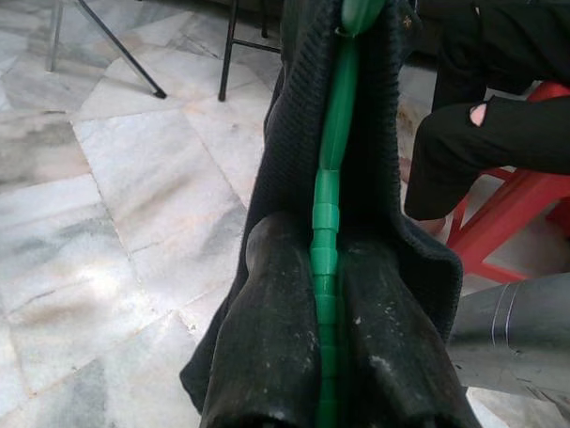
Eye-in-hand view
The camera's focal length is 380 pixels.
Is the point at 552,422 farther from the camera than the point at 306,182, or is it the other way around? That's the point at 552,422.
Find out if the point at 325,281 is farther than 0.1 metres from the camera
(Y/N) N
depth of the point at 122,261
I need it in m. I'd estimate 0.902 metres.
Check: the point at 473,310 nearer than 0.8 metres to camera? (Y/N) Y
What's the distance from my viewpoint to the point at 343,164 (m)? It's 0.085 metres away.
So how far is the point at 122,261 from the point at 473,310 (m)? Somewhere around 0.793 metres.
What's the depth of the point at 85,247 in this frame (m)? Around 0.914 metres.
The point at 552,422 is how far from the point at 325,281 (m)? They're about 0.981 metres apart.
